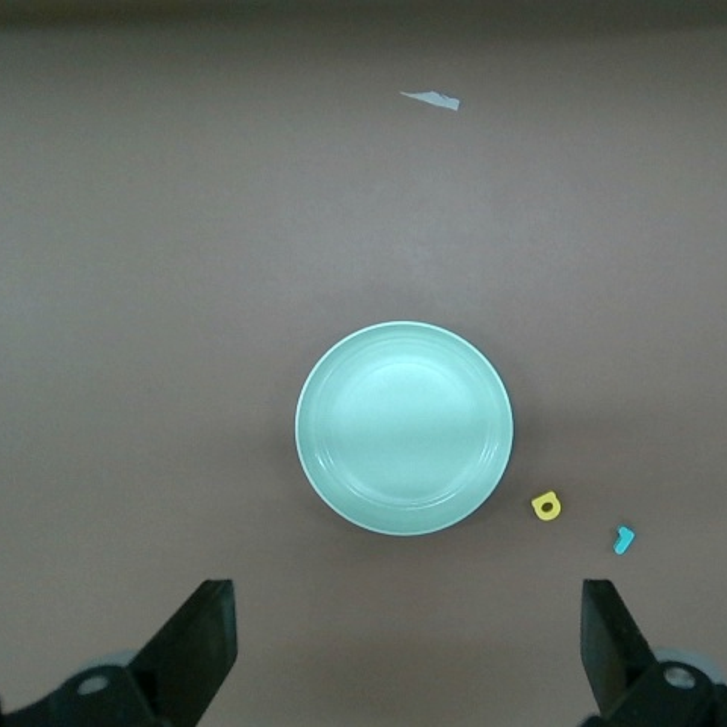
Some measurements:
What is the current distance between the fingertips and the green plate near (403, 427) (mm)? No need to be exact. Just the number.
392
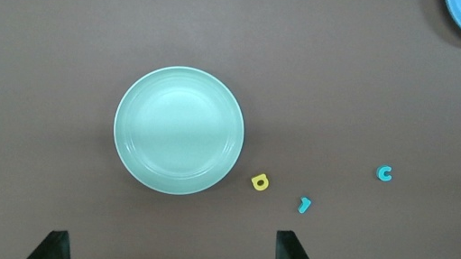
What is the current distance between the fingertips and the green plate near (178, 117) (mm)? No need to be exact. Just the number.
390
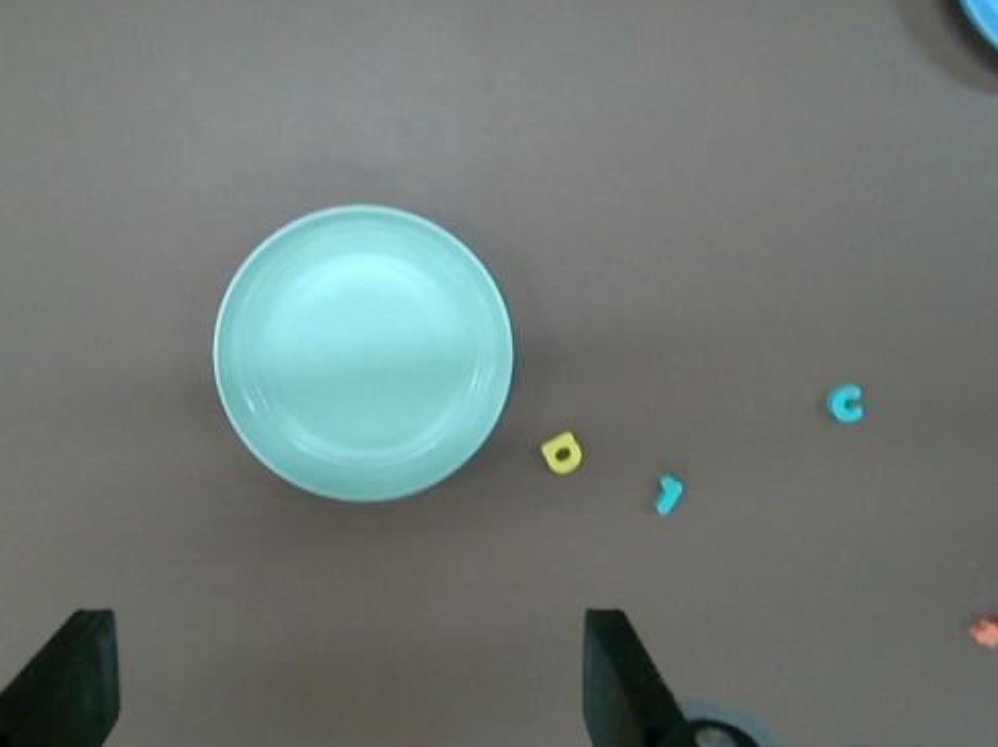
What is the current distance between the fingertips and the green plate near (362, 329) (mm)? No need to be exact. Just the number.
383
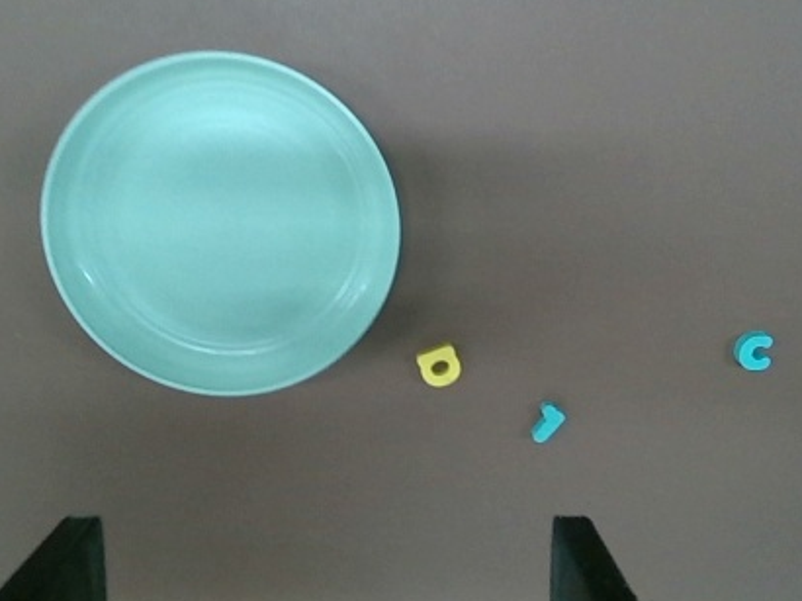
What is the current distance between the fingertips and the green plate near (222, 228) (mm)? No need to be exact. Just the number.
300
